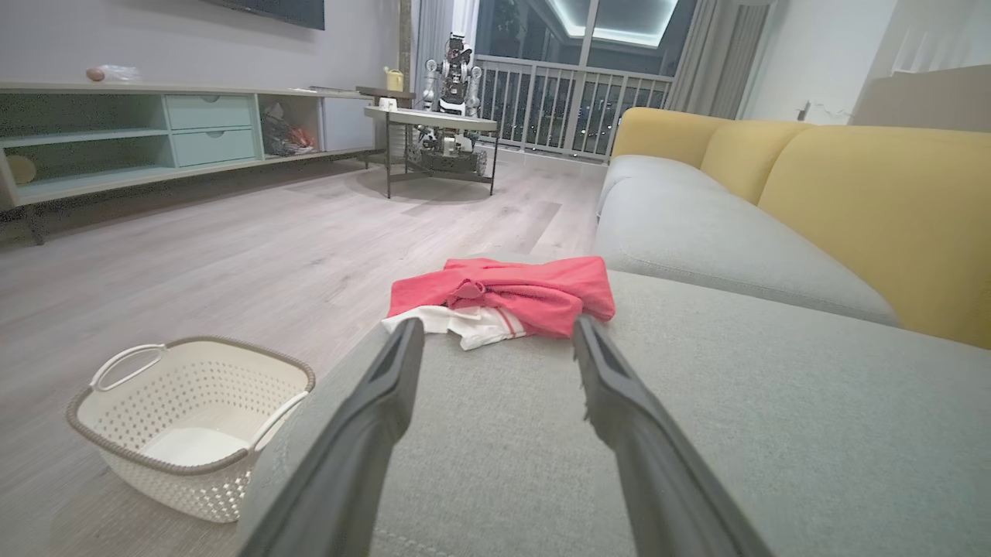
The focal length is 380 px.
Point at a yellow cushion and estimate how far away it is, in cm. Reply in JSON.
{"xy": [748, 141], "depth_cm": 175.5}
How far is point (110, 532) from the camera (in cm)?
48.8
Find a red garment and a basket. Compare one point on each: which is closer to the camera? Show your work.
Red garment: at (559, 288), depth ≈ 38.6 cm
Basket: at (180, 422), depth ≈ 66.2 cm
Comparison: 38.6 < 66.2
Closer to the camera: red garment
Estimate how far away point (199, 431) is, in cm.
66.0
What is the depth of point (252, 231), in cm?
149.1
